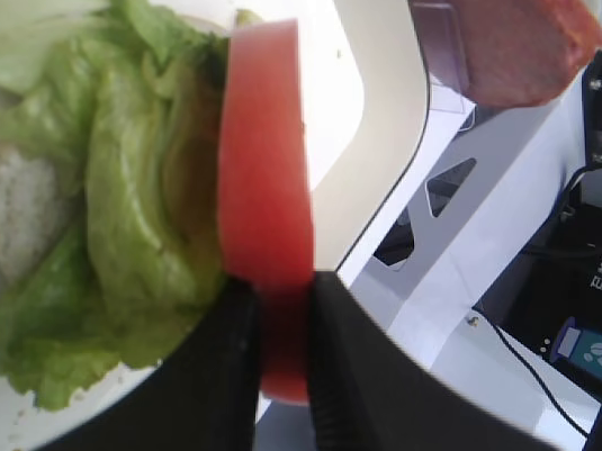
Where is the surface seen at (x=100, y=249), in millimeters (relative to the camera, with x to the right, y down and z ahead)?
(-39, 5, 108)

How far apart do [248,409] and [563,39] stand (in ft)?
0.496

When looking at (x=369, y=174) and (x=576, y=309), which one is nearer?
(x=369, y=174)

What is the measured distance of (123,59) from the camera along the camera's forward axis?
0.341 ft

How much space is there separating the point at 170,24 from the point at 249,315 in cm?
6.1

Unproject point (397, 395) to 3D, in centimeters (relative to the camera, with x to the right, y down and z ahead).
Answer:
(1.2, 2.1, 7.3)

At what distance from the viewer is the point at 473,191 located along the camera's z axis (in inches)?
15.96

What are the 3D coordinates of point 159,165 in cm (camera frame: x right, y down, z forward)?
(-2.8, -1.2, 10.6)

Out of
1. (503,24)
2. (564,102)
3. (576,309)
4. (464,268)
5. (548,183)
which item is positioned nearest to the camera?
(503,24)

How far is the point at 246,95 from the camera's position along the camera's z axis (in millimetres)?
102

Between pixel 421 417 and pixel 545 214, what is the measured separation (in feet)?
1.365

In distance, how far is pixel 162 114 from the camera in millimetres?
106

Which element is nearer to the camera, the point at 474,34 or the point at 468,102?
the point at 474,34

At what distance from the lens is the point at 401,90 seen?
0.694 ft

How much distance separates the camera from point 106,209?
104 mm

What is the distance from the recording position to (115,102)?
0.101 m

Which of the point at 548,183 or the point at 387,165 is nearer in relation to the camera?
the point at 387,165

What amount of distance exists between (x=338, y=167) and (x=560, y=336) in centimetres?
310.5

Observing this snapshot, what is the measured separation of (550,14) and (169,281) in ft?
0.471

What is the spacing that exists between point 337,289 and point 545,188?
0.353 meters

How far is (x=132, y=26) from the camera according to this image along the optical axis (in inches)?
4.13

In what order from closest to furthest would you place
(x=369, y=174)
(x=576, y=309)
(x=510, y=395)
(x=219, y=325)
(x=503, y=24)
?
(x=219, y=325) < (x=503, y=24) < (x=369, y=174) < (x=510, y=395) < (x=576, y=309)

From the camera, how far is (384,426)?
0.212ft
